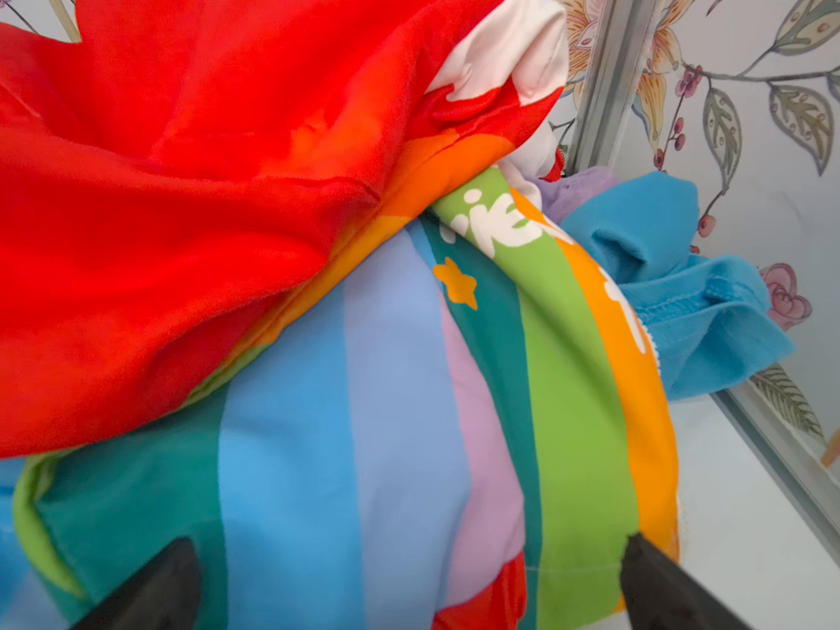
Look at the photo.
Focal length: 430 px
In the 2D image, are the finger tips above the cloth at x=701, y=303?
no

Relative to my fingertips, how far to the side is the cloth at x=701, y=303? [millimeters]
132 millimeters right

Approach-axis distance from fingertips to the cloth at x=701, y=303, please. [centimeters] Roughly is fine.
11 centimeters

